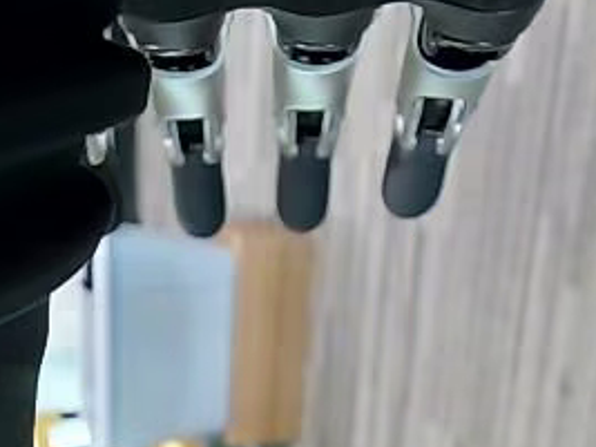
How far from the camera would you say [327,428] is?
48.25 inches

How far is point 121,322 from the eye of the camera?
1194 millimetres

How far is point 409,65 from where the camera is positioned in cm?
14.4

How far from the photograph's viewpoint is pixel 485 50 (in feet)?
0.428

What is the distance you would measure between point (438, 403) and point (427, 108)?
859 millimetres

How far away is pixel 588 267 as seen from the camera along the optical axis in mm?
737

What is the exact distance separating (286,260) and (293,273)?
0.028 m

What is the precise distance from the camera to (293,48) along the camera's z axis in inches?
5.73

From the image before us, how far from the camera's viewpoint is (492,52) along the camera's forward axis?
133mm

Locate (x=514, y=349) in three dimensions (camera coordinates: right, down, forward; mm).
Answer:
(254, 149, 826)

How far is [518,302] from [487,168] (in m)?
0.164

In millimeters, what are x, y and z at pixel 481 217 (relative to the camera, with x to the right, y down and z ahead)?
(221, -4, 876)

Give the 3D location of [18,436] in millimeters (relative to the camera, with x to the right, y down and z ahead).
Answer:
(-31, 23, 74)

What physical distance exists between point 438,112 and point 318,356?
1.135m

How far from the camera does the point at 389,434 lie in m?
1.053

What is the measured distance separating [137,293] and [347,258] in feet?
1.199

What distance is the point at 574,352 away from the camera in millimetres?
750
